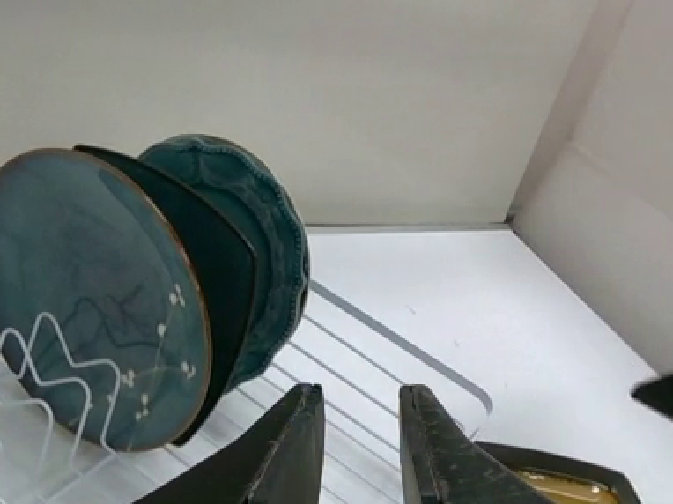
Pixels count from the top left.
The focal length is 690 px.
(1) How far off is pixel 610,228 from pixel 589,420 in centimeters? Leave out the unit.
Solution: 35.8
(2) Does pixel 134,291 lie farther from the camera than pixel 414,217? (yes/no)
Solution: No.
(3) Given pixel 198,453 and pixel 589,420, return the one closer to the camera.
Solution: pixel 198,453
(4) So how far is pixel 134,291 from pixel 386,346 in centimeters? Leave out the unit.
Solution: 35.2
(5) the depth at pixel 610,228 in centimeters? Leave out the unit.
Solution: 98.5
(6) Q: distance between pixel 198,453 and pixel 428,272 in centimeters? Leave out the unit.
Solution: 43.7
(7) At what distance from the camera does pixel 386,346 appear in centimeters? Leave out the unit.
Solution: 72.9
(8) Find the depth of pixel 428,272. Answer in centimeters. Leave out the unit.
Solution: 88.5
